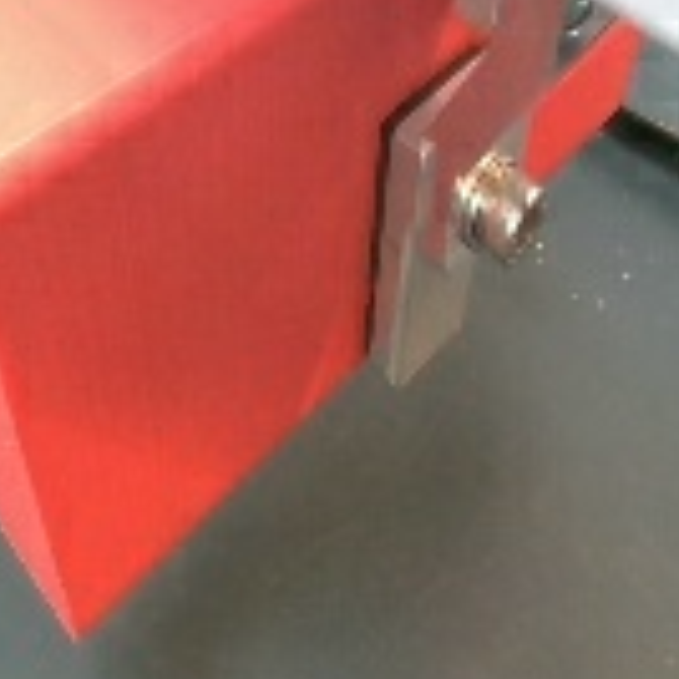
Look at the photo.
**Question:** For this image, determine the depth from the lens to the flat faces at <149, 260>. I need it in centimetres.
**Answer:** 9.9

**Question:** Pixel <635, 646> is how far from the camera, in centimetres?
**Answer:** 17.3

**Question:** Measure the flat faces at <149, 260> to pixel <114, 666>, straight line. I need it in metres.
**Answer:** 0.092

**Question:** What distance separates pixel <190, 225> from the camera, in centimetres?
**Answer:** 10.3

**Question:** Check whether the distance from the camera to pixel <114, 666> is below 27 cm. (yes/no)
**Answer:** Yes.

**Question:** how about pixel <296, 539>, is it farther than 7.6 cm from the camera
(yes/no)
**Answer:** Yes.

